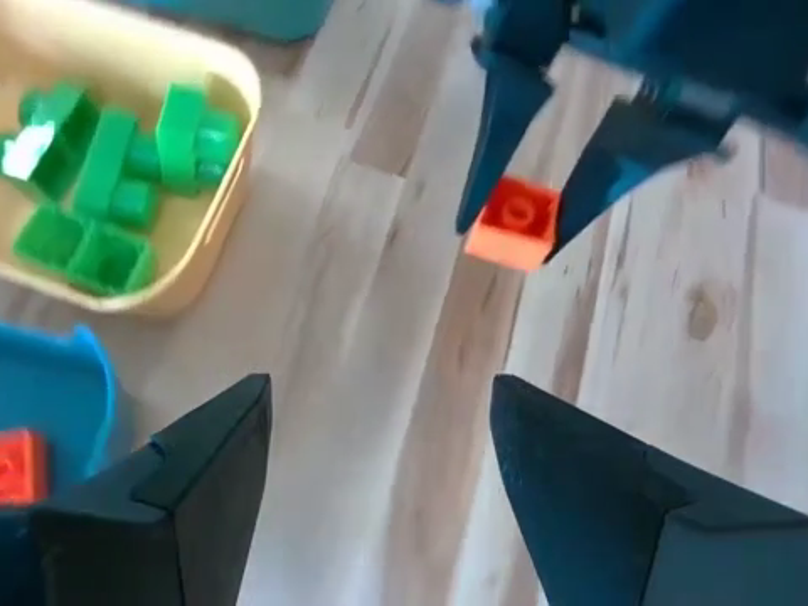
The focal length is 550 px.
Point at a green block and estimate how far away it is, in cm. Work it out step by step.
Pixel: (51, 236)
Edge pixels: (24, 226), (77, 252)
Apparent size = √((77 - 24)² + (252 - 226)²) = 59 px
True size ≈ 2.8 cm
Depth = focal length · true size / apparent size = 550 · 2.8 / 59 = 26.1 cm
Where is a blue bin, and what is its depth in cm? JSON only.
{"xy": [12, 377], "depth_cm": 28.9}
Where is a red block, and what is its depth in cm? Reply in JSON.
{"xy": [2, 478], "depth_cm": 25.4}
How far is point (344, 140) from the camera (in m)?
0.351
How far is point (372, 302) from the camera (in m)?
0.320
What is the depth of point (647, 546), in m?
0.062
